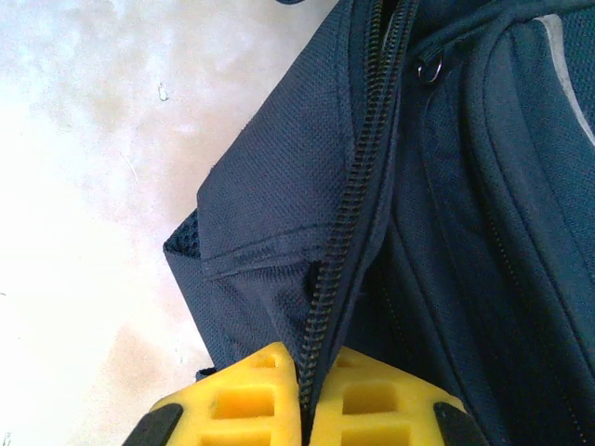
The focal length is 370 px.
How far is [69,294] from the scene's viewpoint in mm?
131

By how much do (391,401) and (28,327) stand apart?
0.127m

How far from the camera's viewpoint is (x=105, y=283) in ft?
0.441

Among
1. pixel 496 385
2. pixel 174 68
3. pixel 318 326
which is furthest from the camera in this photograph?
pixel 174 68

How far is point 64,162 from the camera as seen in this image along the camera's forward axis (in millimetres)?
134

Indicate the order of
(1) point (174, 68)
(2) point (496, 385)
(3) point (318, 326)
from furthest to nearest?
(1) point (174, 68) > (2) point (496, 385) > (3) point (318, 326)

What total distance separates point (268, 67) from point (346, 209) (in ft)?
0.363

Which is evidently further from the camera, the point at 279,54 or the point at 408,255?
the point at 279,54

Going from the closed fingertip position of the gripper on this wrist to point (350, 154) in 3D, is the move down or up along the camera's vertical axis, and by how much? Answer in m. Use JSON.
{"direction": "up", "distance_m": 0.051}

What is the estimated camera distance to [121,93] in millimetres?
142

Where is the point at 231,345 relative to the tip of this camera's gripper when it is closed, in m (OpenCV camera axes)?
(-0.022, 0.003, 0.024)

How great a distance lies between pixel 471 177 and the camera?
0.425ft

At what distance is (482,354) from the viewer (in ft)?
0.417

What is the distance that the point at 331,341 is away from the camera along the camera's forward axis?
74mm

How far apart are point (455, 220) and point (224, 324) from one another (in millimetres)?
89

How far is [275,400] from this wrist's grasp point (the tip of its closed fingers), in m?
0.028

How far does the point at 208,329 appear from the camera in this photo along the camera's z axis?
4.94 inches

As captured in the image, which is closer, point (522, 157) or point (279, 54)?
point (522, 157)

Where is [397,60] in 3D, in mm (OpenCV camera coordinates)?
(21, -35, 77)

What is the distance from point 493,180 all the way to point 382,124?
2.73 inches

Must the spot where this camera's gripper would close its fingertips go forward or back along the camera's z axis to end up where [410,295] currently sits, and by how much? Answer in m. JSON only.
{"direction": "forward", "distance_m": 0.032}

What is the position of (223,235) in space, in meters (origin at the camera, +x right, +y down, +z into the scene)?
(-0.021, 0.002, 0.103)

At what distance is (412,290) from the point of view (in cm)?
12.5

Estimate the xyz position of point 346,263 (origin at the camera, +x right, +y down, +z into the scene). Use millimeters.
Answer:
(10, 7, 74)

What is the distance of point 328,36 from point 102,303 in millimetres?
118
